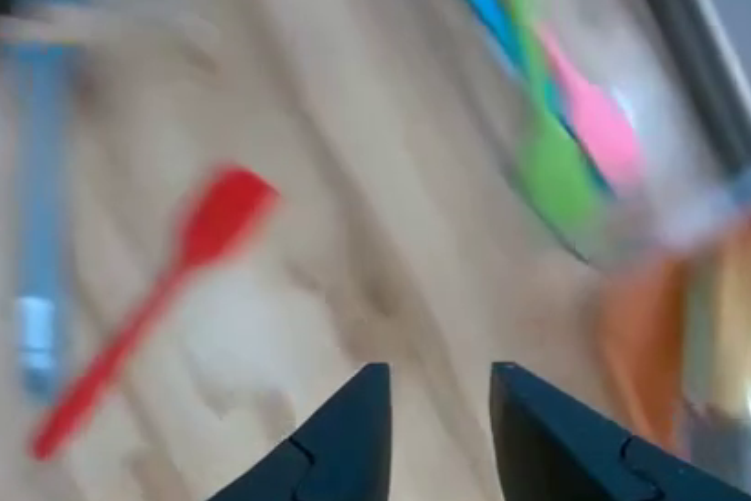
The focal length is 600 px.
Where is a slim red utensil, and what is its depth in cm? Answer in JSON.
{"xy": [238, 196], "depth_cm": 35.6}
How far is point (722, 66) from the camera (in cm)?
37.0
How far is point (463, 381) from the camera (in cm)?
37.1
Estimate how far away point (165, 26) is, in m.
0.357
